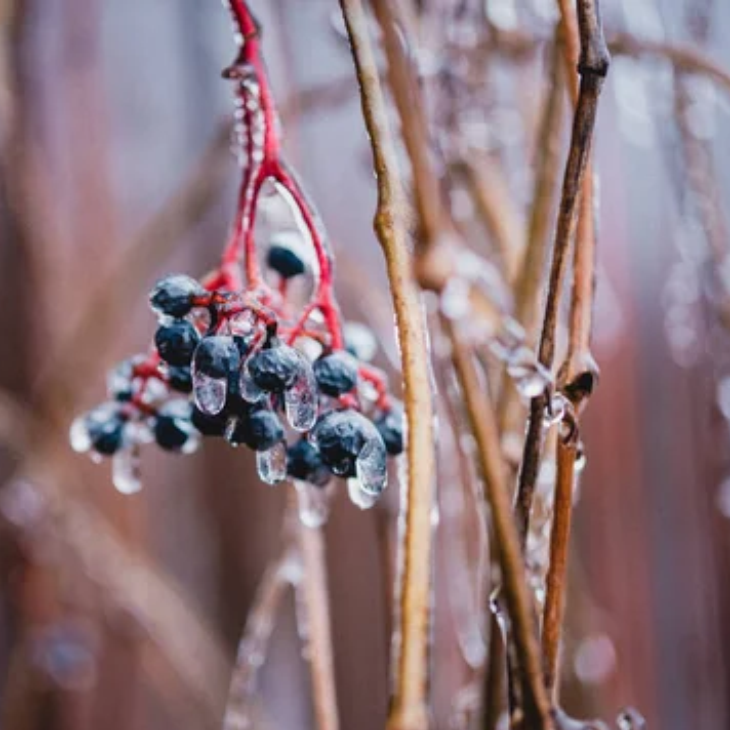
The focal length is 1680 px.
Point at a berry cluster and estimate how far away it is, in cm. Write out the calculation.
Location: (249, 388)
Opposite edges: (113, 372), (400, 413)
Size in pixels = sqrt((400 - 113)^2 + (413 - 372)^2) = 290 px
True size ≈ 4.2 cm
Depth = focal length * true size / size in pixels = 1680 * 4.2 / 290 = 24.3 cm
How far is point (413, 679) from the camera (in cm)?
22.1
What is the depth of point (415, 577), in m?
0.220
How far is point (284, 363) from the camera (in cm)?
23.2
